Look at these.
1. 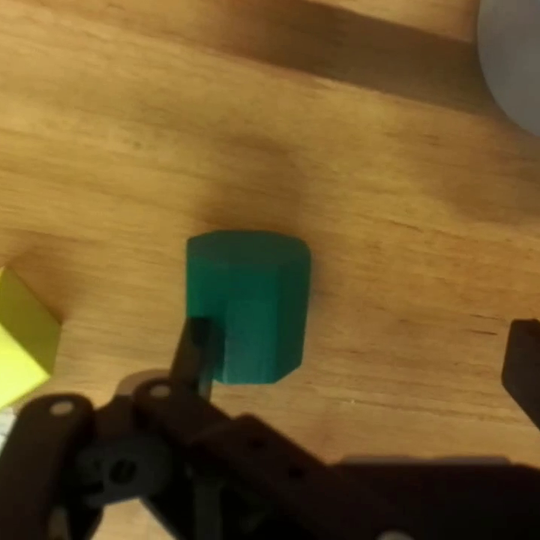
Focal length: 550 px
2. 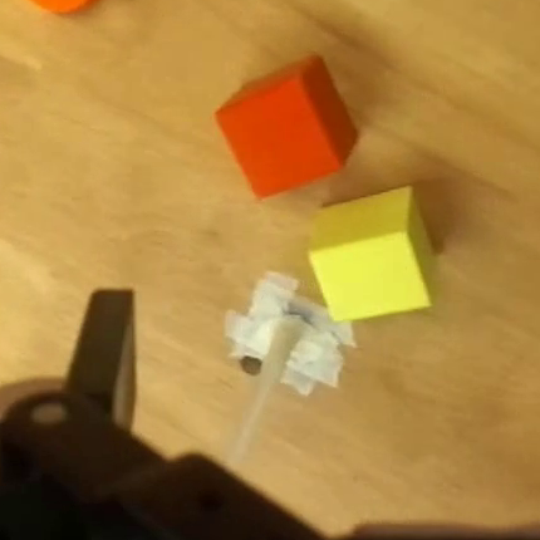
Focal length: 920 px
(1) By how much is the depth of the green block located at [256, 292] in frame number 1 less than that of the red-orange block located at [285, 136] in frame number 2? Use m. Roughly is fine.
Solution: 0.13 m
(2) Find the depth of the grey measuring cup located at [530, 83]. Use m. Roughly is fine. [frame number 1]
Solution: approx. 0.14 m
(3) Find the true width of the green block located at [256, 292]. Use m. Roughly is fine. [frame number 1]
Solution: approx. 0.04 m
